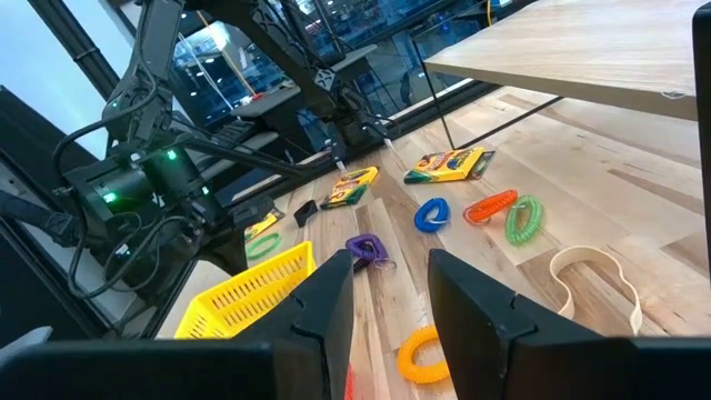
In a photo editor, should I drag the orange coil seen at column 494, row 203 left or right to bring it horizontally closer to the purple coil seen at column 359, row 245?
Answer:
Left.
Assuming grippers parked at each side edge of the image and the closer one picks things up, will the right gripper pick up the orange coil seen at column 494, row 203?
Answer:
Yes.
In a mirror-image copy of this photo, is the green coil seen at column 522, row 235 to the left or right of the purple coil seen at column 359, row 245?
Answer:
Left.
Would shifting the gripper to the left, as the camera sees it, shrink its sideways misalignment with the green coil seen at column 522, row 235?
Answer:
No.
